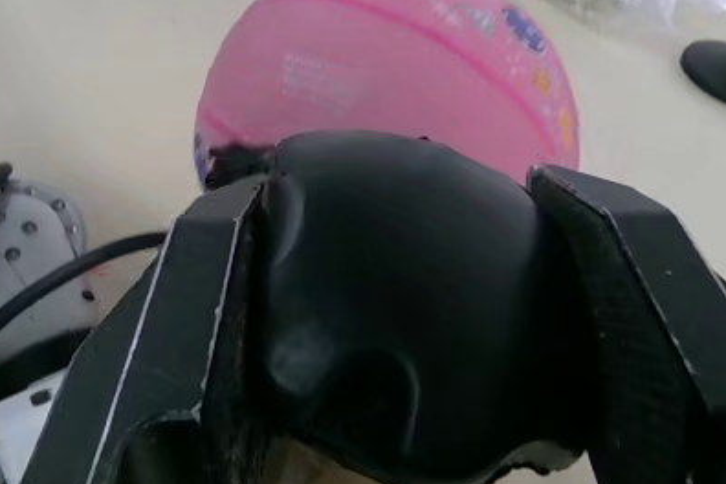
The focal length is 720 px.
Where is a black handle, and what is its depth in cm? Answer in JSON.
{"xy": [400, 319], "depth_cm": 6.7}
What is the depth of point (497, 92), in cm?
28.0
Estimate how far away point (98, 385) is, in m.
0.06
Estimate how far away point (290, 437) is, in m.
0.07
